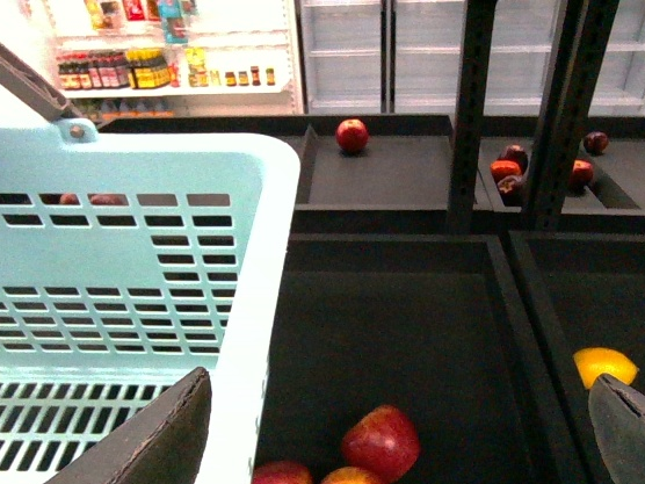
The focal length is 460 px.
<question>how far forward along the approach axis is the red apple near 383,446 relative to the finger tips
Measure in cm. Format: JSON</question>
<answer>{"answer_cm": 25.4}</answer>
